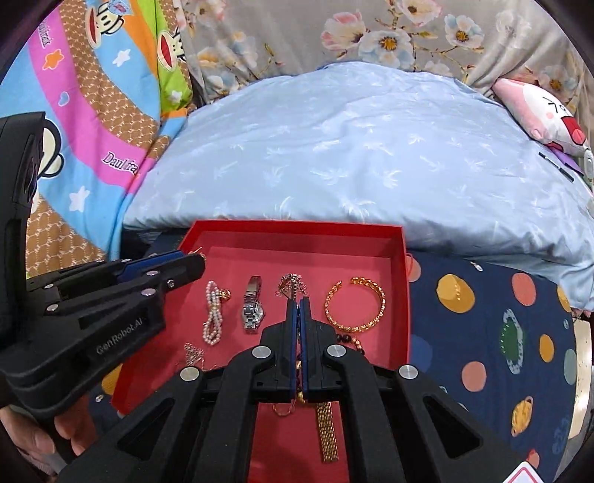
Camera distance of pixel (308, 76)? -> 70.7 centimeters
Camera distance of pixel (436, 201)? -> 23.7 centimeters
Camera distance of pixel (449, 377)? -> 14.9 centimeters
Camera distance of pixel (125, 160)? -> 39.5 centimeters
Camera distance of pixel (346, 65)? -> 66.4 centimeters
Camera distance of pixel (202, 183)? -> 34.0 centimeters
